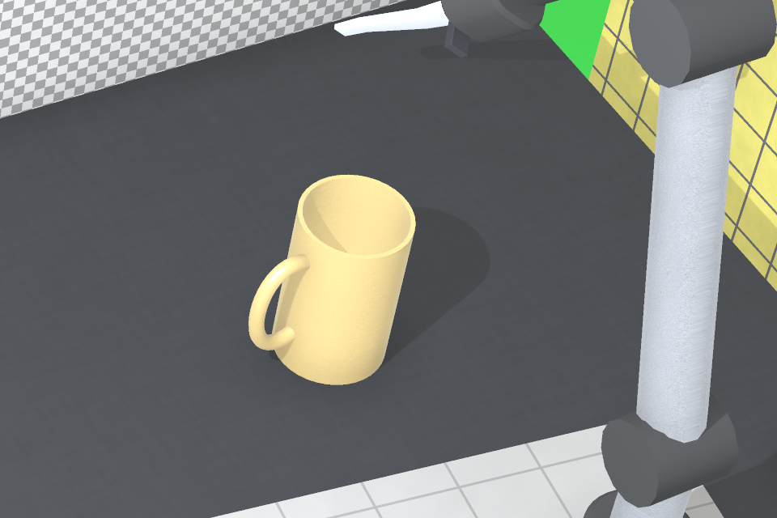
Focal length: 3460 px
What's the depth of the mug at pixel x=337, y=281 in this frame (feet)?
~7.0 feet
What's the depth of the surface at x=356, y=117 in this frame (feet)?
~7.8 feet
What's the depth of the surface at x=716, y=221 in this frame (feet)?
~6.4 feet
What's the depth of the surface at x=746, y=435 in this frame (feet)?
~7.3 feet
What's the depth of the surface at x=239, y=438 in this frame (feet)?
~7.1 feet
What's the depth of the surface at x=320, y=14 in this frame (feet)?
~8.0 feet
